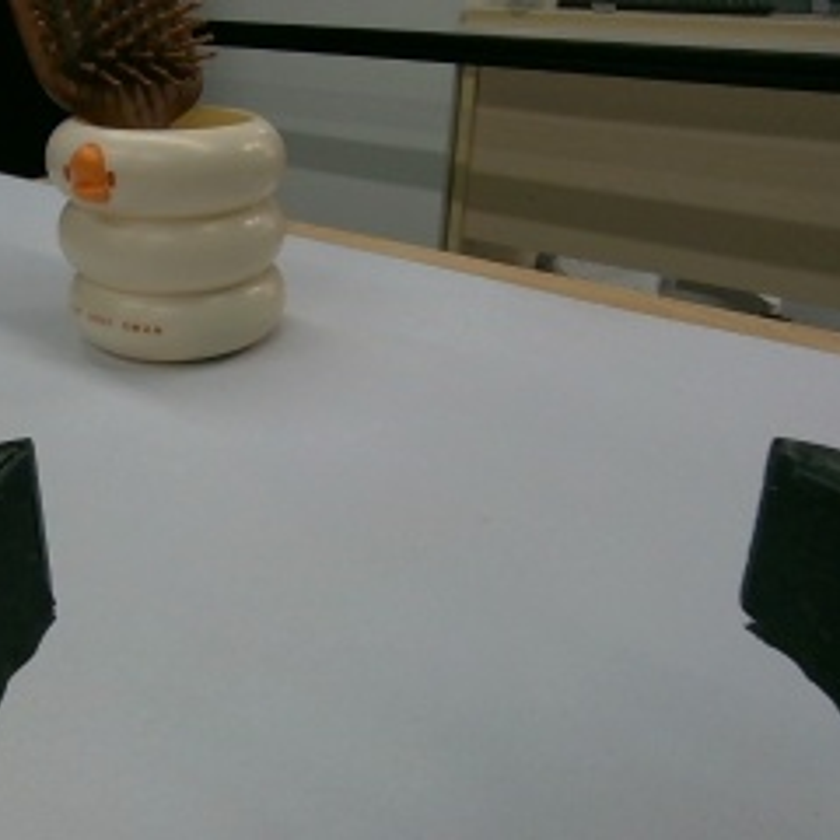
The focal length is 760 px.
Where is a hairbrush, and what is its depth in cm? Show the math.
Pixel: (113, 50)
Opposite edges: (33, 64), (201, 64)
Apparent size = 201 - 33 = 168 px
Physical size ~ 7.2 cm
Distance = focal length * physical size / apparent size = 760 * 7.2 / 168 = 32.6 cm
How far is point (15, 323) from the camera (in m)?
0.379
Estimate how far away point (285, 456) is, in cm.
28.1
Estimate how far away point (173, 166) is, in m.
0.297
